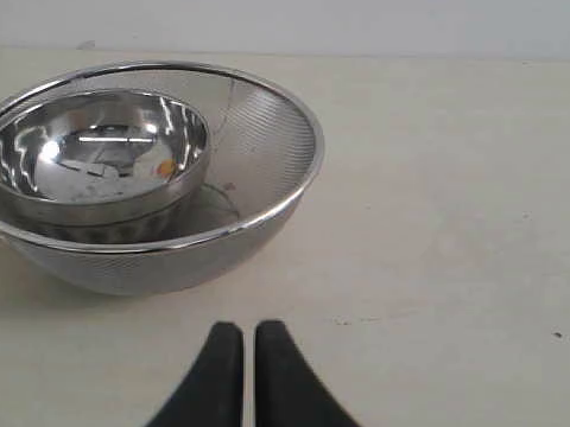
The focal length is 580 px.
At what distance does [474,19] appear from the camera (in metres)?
0.64

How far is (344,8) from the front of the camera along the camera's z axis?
0.63 meters

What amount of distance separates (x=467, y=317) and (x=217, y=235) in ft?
0.54

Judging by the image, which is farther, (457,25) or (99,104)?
(457,25)

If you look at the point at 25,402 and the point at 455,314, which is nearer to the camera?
the point at 25,402

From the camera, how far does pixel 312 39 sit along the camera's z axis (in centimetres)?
65.6

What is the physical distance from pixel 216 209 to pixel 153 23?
31.8 centimetres

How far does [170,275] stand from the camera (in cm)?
30.2

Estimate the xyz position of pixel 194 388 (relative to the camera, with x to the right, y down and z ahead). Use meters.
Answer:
(-0.014, 0.026, 0.088)

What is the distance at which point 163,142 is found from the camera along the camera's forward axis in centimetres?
39.7

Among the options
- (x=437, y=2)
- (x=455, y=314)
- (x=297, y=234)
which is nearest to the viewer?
(x=455, y=314)

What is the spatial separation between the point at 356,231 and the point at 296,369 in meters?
0.33

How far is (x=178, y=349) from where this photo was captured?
32.8 centimetres

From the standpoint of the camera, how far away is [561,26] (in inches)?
25.26

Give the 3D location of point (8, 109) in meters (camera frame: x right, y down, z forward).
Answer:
(-0.180, -0.068, 0.375)

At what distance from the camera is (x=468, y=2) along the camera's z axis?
0.63 meters

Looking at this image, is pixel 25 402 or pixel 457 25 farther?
pixel 457 25

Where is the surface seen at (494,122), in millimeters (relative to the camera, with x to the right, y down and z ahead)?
(192, -84, 551)

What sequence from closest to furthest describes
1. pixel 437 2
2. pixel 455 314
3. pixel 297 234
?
pixel 455 314, pixel 297 234, pixel 437 2

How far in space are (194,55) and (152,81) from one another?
0.23 m

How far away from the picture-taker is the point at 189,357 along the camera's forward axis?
1.062ft

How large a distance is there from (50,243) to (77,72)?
20.0cm

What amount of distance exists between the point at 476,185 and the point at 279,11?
30.3 centimetres
